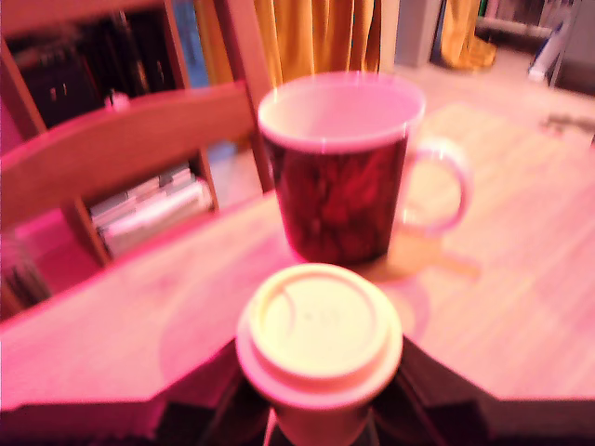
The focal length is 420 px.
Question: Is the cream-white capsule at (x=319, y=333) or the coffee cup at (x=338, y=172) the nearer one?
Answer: cream-white capsule

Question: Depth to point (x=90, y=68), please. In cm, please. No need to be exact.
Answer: 110

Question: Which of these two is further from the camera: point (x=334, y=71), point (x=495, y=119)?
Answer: point (x=334, y=71)

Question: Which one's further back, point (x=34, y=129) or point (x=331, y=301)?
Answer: point (x=34, y=129)

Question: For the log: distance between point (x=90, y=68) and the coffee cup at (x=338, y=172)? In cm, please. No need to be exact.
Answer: 115

